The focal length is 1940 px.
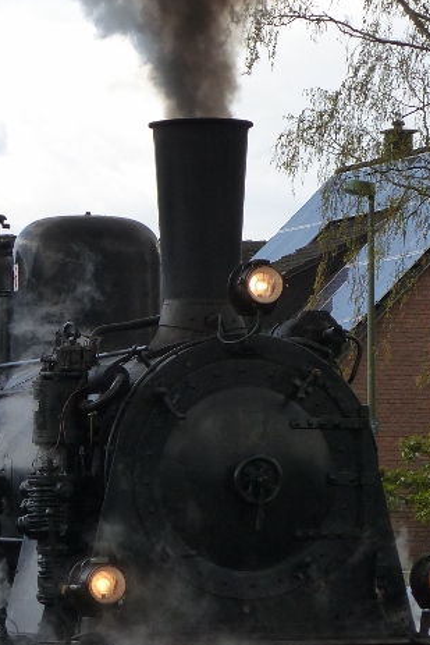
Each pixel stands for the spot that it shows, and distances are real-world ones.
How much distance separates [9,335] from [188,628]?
2.94 m

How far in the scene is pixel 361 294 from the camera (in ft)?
89.2

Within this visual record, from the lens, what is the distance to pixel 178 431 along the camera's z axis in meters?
8.63

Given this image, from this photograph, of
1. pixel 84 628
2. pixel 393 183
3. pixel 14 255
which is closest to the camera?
pixel 84 628

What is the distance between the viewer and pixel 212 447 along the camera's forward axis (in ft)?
28.5

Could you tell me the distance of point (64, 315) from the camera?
10475mm

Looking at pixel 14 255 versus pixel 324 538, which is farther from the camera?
pixel 14 255

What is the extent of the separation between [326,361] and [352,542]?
0.86 meters

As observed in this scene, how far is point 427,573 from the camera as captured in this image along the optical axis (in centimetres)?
902

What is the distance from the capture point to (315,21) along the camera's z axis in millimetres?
14643

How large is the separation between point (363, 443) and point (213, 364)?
0.85m

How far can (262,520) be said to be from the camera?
28.7 ft

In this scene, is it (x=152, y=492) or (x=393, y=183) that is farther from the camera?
(x=393, y=183)

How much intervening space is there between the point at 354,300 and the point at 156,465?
18016mm

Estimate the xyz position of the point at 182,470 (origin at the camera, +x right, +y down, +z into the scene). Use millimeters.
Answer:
(-142, 654, 8609)

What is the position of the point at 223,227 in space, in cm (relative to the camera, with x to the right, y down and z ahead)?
(4, -43, 885)

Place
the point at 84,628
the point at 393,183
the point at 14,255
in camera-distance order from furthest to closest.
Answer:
1. the point at 393,183
2. the point at 14,255
3. the point at 84,628

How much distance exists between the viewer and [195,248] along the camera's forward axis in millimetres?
8900

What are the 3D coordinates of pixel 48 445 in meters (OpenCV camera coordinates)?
(-0.76, 0.56, 8.84)

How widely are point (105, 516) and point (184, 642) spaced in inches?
25.7

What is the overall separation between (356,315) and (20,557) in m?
18.4

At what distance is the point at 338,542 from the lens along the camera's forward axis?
8.94 metres

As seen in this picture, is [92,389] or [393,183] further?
[393,183]
